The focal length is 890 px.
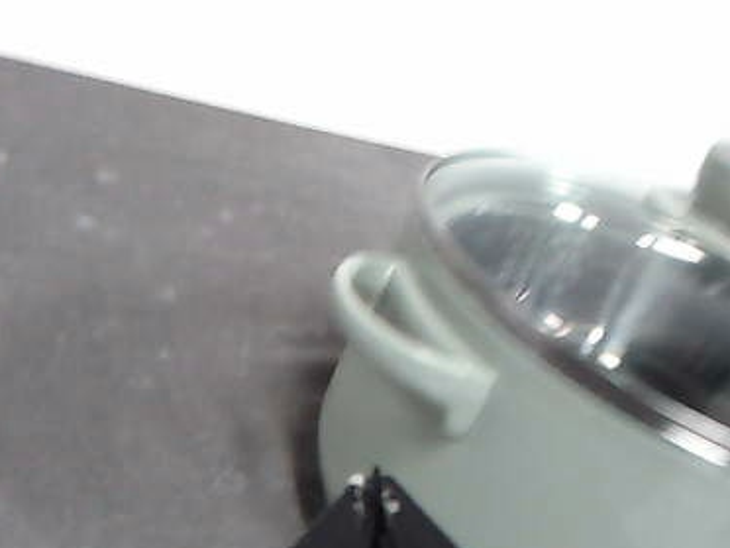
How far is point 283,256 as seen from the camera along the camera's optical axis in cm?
59.6

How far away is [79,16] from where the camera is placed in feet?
2.440

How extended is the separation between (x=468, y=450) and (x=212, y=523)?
12.7 cm

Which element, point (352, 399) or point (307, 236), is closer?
point (352, 399)

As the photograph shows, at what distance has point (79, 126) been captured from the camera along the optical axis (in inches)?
26.40

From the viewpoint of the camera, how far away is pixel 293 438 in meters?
0.422

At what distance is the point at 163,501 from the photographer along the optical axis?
14.13 inches

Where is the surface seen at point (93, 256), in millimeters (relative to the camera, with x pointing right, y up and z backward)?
(-156, 10, -516)

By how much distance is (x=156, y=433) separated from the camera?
395 mm

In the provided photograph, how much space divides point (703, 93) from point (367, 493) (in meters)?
0.930

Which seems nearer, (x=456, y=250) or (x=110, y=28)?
(x=456, y=250)

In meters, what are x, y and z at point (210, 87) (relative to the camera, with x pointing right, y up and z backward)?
(-0.137, 0.166, -0.808)

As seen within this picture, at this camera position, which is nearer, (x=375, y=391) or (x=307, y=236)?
(x=375, y=391)

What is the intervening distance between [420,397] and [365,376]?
0.142 ft

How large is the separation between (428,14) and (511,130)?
0.511 ft

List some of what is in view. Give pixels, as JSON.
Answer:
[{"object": "lid", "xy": [713, 328]}]

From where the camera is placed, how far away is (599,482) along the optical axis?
0.260 m

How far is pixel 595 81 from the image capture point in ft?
3.003
